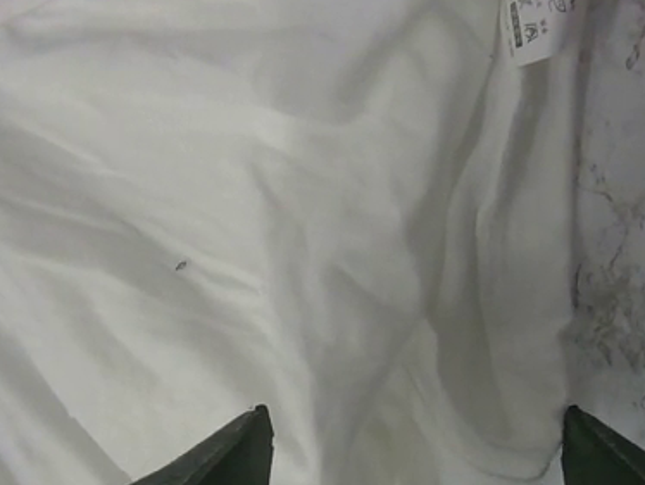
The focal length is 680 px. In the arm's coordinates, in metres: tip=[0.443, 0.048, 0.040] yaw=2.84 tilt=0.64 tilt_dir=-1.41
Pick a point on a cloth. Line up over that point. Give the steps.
Cloth: pixel (211, 170)
Going straight down, the gripper lands at: (431, 408)
Error right in the picture ~ -0.062 m
Error up in the picture ~ 0.053 m
Picture right, in the arm's axes = (cos(yaw), sin(yaw)) = (cos(2.84), sin(2.84)) = (-0.955, 0.297)
Picture up, in the arm's axes = (-sin(yaw), cos(yaw)) = (-0.297, -0.955)
Move = error right * picture right + error up * picture up = -0.062 * (-0.955, 0.297) + 0.053 * (-0.297, -0.955) = (0.043, -0.069) m
Goal = tip + move = (0.443, 0.048) + (0.043, -0.069) = (0.486, -0.021) m
Length of the move = sqrt(0.043**2 + (-0.069)**2) = 0.081 m
Already lined up (within 0.02 m)? 0.081 >= 0.02, so no
